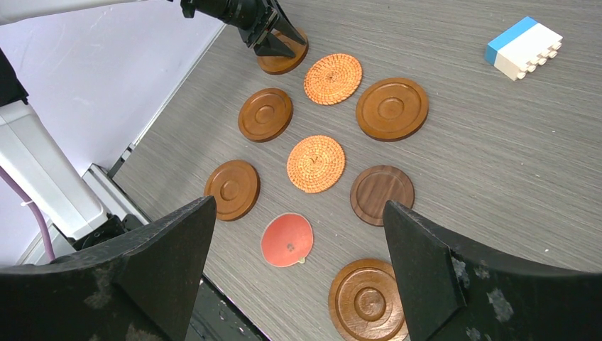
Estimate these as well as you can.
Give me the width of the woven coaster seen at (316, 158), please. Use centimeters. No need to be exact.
Approximately 10 centimeters.
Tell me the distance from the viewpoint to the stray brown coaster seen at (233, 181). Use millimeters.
Approximately 540 millimeters.
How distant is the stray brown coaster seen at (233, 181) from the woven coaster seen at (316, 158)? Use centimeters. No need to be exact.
Approximately 16 centimeters.
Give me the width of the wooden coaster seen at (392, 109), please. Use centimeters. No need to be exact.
Approximately 11 centimeters.
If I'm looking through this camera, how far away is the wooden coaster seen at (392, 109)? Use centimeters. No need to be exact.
Approximately 48 centimeters.
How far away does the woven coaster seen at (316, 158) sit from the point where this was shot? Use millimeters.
Approximately 498 millimeters.
